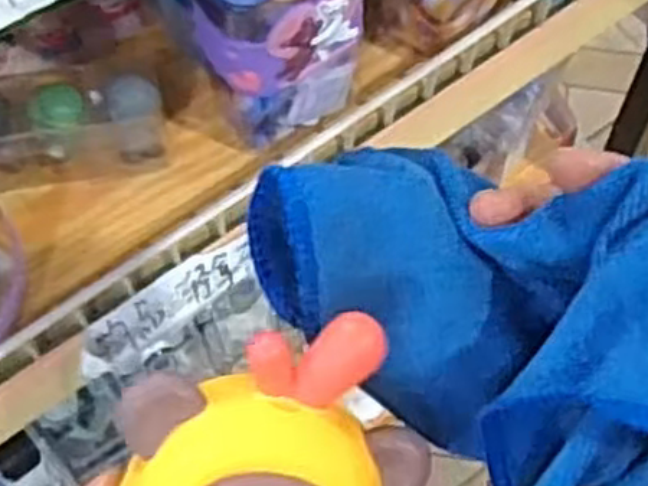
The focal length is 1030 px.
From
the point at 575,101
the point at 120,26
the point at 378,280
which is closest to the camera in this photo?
the point at 378,280

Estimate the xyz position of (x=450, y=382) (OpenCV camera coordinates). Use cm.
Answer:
(3.6, 4.0, 29.3)

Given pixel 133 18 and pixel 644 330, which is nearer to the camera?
pixel 644 330

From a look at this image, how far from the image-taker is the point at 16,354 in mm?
551

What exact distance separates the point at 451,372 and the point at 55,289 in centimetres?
32.6

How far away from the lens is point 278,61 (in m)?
0.520

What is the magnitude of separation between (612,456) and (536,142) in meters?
0.785

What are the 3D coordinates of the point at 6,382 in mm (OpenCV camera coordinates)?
(-169, 74, 555)

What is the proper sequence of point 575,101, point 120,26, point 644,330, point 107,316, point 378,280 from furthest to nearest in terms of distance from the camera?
point 575,101 > point 120,26 > point 107,316 > point 378,280 > point 644,330

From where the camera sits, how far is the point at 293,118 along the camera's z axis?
0.579 metres

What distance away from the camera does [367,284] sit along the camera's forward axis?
0.292 meters

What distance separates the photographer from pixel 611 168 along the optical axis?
0.266m

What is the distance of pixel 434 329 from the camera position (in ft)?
0.948

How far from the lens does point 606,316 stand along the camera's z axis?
0.262 meters

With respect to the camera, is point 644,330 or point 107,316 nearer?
point 644,330

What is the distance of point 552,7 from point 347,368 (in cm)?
43.1

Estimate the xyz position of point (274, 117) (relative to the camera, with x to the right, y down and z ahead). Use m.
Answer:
(-0.027, -0.070, 0.573)

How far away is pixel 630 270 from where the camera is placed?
25.9 centimetres

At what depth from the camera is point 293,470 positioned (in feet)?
0.871

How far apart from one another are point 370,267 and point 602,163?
6.9 cm

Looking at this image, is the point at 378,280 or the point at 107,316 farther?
the point at 107,316

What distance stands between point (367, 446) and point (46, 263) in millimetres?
338

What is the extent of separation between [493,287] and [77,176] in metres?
0.366
